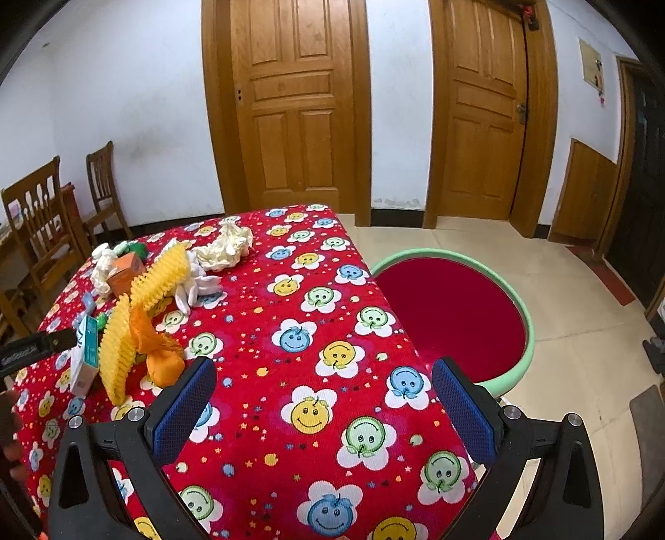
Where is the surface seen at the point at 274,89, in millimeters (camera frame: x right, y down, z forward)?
(-335, -1249, 1269)

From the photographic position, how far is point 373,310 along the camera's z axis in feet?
0.783

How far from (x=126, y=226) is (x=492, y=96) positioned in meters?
2.956

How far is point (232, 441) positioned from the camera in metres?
0.143

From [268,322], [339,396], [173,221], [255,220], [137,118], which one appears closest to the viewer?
[339,396]

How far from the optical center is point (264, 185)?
1.707 metres

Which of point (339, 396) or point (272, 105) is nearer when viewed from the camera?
point (339, 396)

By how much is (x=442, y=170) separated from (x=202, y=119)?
4.978ft

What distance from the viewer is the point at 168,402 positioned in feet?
0.227

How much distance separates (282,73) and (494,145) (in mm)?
1525

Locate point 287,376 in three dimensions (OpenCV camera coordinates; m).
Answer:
(-0.030, 0.071, 0.187)

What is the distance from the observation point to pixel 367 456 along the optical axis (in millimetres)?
133

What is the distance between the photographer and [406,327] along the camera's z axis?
0.450 metres

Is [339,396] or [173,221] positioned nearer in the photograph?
[339,396]

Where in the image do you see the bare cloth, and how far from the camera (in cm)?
(316,332), 22.3 cm

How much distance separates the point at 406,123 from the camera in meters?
1.188

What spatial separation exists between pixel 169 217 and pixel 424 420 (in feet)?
6.813

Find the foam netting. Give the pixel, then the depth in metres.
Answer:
(121,349), 0.149 metres

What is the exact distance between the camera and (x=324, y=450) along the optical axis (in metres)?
0.139
